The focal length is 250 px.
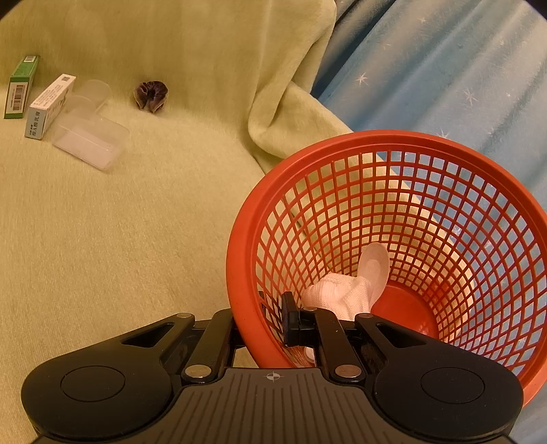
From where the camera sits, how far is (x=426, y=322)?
211mm

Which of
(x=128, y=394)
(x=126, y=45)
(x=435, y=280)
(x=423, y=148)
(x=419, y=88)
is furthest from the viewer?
(x=419, y=88)

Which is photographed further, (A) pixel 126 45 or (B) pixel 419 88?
(B) pixel 419 88

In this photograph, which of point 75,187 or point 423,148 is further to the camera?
point 75,187

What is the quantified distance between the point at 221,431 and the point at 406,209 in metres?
0.217

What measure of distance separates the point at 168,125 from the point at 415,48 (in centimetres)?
62.7

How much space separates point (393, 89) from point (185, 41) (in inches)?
19.73

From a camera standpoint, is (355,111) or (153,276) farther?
(355,111)

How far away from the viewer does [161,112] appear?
0.402 m

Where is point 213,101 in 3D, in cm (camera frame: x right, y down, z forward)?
(-10.7, -25.9, 43.3)

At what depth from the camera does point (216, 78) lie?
39.1 centimetres

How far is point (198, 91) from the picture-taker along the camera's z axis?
15.83 inches

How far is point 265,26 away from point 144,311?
474 millimetres

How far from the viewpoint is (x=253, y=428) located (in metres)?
0.037

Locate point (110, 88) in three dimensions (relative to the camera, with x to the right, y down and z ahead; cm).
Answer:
(-28.0, -25.8, 32.0)

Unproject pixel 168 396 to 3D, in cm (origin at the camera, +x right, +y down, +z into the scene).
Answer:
(-2.2, 3.6, 4.3)

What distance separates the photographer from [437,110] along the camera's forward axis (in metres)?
0.485

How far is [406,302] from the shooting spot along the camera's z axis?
0.227m

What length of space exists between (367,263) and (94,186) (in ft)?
1.022

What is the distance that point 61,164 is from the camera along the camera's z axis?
0.219 metres

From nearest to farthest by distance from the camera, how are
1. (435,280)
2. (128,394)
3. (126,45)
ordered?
1. (128,394)
2. (435,280)
3. (126,45)

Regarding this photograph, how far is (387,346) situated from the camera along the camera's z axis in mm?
62

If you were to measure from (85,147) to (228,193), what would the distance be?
0.773 feet
